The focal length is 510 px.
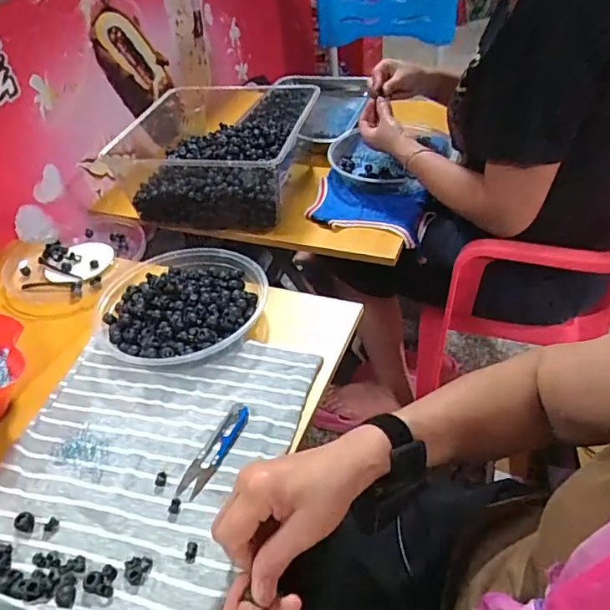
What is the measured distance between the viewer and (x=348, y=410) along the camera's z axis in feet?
3.58

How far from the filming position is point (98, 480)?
475 millimetres

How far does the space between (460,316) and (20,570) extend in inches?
29.05

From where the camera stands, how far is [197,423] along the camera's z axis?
1.680 feet

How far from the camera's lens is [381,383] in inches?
43.32

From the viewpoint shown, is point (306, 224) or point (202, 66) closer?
point (306, 224)

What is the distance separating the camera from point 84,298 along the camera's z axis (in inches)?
26.81

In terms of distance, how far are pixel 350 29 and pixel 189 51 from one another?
1.797ft

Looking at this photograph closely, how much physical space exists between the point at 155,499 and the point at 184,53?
1.05 meters

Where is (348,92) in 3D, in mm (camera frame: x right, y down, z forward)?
(108, -524, 1248)

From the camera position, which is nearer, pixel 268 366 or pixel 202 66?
pixel 268 366

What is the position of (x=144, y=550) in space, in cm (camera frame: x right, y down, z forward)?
(-13.4, 20.4, 42.1)

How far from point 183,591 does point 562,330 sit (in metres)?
0.75

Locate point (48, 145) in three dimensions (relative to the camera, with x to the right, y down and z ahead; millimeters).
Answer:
(-437, -272, 863)

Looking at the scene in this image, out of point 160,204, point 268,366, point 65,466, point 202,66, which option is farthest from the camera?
point 202,66

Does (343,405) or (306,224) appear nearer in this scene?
(306,224)

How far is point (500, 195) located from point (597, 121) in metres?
0.15

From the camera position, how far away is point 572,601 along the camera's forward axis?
25.9 centimetres

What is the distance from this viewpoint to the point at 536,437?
447 millimetres

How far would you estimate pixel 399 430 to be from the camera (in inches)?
16.09

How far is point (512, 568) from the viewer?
15.00 inches

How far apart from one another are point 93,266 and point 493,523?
2.000 feet

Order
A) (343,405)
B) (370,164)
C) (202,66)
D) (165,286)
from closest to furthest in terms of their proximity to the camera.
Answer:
(165,286) → (370,164) → (343,405) → (202,66)
